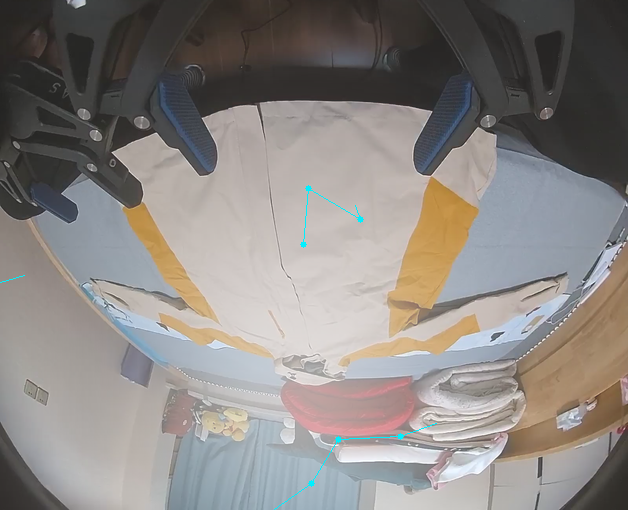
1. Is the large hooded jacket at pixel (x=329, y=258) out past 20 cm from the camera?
yes
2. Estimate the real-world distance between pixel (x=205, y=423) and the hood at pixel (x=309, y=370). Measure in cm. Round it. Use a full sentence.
The distance separating pixel (x=205, y=423) and the hood at pixel (x=309, y=370) is roughly 115 cm.
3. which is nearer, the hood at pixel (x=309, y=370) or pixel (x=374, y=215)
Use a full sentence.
The nearer to the camera, of the hood at pixel (x=309, y=370) and pixel (x=374, y=215), is pixel (x=374, y=215).
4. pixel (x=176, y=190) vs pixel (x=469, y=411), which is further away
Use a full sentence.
Of pixel (x=176, y=190) and pixel (x=469, y=411), the one sitting further away is pixel (x=469, y=411).
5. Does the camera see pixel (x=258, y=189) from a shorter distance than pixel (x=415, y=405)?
yes
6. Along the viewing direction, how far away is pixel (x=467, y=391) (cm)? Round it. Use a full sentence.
Pixel (x=467, y=391) appears at a camera distance of 74 cm.
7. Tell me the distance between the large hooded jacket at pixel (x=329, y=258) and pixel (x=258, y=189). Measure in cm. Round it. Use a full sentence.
A string stretched from the large hooded jacket at pixel (x=329, y=258) to pixel (x=258, y=189) would measure 15 cm.
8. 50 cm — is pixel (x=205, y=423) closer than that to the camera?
no
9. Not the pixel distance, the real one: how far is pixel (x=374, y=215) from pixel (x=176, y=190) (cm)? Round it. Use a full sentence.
A straight line from pixel (x=374, y=215) to pixel (x=176, y=190) would be 30 cm long.
